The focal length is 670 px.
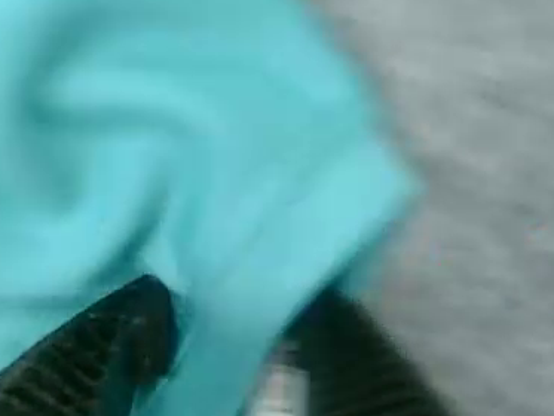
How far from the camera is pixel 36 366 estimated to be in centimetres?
9.9

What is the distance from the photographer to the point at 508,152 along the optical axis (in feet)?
0.379

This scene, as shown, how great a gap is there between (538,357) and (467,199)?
0.032 meters

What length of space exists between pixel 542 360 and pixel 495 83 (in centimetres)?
4.9

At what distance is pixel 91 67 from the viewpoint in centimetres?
10.8

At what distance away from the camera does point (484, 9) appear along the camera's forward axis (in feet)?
0.363

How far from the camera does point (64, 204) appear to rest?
0.111 m

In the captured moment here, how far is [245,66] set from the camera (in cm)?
11.1

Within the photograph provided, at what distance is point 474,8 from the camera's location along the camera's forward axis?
0.110 m

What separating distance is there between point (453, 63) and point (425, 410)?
0.054m

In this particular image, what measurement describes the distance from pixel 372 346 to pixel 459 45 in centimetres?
5.0

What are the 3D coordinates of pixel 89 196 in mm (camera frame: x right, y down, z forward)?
(-31, -2, 111)

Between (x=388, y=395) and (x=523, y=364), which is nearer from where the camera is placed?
(x=388, y=395)

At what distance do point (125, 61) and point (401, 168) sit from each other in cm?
4.9

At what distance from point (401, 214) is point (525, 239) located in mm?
21

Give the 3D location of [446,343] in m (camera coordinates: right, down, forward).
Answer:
(0.029, 0.024, 0.122)

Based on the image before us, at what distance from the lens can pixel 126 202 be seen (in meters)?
0.111

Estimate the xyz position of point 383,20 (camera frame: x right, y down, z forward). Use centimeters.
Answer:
(1.7, -3.0, 11.0)

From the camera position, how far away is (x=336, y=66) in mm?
111
